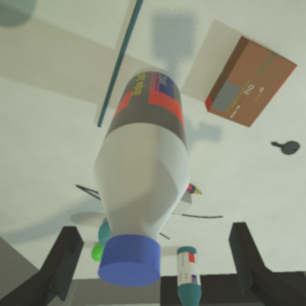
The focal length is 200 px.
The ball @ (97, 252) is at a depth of 48.3cm.
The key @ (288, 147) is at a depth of 29.5cm.
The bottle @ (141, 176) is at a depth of 11.8cm.
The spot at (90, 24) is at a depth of 21.7cm.
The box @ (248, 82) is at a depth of 21.6cm.
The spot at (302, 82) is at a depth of 23.7cm.
